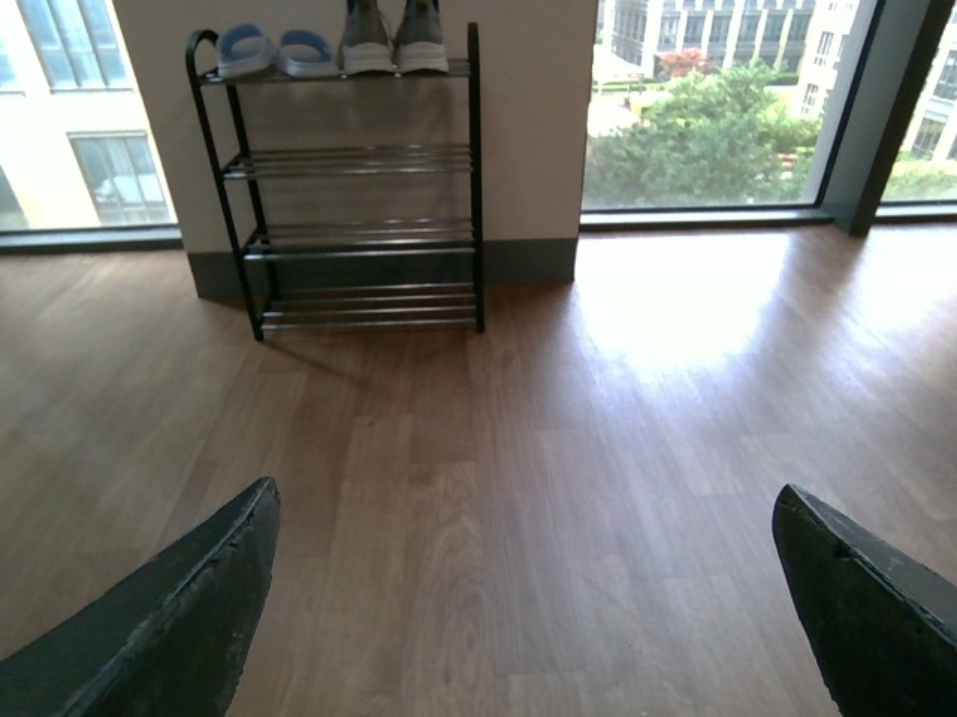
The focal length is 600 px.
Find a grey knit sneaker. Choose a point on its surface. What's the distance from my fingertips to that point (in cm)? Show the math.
Where the fingertips would meet: at (525, 499), depth: about 10.0 cm
Grey knit sneaker: at (420, 45), depth: about 97.6 cm
Ahead = object depth - fingertip depth = 97.6 - 10.0 = 87.6 cm
Right of the fingertips: about -10.3 cm
Down from the fingertips: about -55.2 cm
Total distance = sqrt(ahead^2 + right^2 + down^2) = sqrt(87.6^2 + (-10.3)^2 + (-55.2)^2) = 104.1 cm
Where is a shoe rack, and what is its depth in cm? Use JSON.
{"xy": [450, 305], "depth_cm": 132.6}
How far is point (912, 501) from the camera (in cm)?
84.8
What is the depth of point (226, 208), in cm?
115.0
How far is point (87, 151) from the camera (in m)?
1.440
